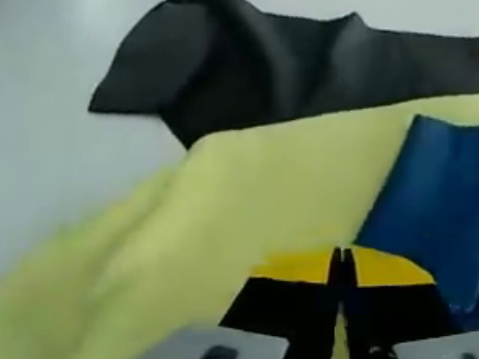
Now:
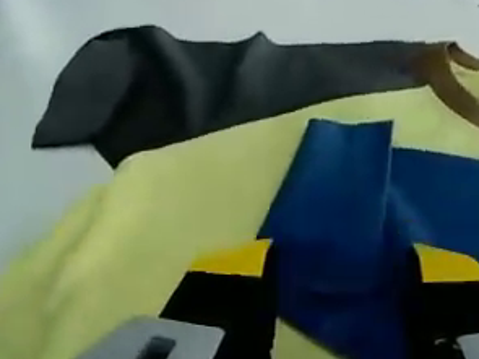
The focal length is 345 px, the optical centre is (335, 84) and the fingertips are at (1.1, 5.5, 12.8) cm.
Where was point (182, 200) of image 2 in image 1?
[268, 190]
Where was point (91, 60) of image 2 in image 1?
[162, 25]
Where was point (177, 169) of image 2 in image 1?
[263, 155]
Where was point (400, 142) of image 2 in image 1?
out of view
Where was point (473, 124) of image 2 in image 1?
out of view
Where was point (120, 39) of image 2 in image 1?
[196, 5]
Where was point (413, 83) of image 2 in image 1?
out of view
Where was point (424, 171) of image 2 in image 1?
out of view
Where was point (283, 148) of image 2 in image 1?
[384, 144]
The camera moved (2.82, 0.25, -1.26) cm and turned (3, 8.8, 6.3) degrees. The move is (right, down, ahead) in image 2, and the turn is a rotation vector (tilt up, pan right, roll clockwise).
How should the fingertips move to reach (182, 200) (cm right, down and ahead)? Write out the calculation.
Match in image 1: (268, 190)
Lens distortion: too large to triangulate
Estimated depth ≈ 14.4 cm
Right of the camera ≈ -7.2 cm
Down from the camera ≈ 5.5 cm
Offset = (right, down, depth) − fingertips = (-7.2, 5.5, 14.4) − (1.1, 5.5, 12.8) = (-8.3, 0.0, 1.6) cm
Would the fingertips close on that exact spot? no
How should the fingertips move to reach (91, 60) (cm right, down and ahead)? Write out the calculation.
Match in image 1: (162, 25)
Lens distortion: too large to triangulate
Estimated depth ≈ 24.8 cm
Right of the camera ≈ -21.5 cm
Down from the camera ≈ -2.1 cm
Offset = (right, down, depth) − fingertips = (-21.5, -2.1, 24.8) − (1.1, 5.5, 12.8) = (-22.6, -7.6, 12.0) cm
Would the fingertips close on that exact spot? no
